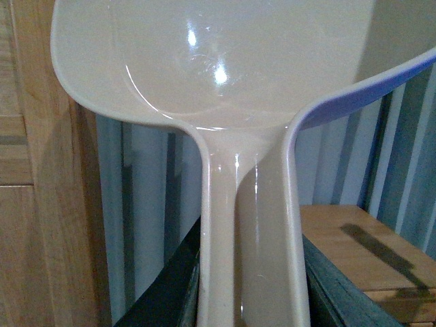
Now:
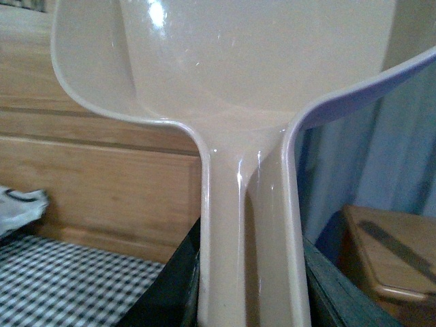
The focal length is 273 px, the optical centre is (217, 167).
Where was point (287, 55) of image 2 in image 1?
[284, 56]
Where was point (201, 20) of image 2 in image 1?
[199, 22]
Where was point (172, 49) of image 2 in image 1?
[169, 50]
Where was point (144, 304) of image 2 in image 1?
on the gripper
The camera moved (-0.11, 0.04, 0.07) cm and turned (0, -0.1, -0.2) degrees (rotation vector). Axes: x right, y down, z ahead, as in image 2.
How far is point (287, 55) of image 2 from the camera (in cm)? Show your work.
In image 1: (284, 56)
Lens distortion: small
Without the rotation = (284, 56) rotated by (0, 0.1, 0.2) degrees = (285, 56)
Shift in x = 285 − 287 = -2 px, too small to triangulate
Estimated depth ≈ 17.4 cm
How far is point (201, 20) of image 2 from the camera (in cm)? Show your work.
In image 1: (199, 22)
Lens distortion: small
Without the rotation = (199, 22) rotated by (0, 0.1, 0.2) degrees = (200, 22)
Shift in y = 22 − 20 = 2 px, too small to triangulate
Estimated depth ≈ 18.7 cm
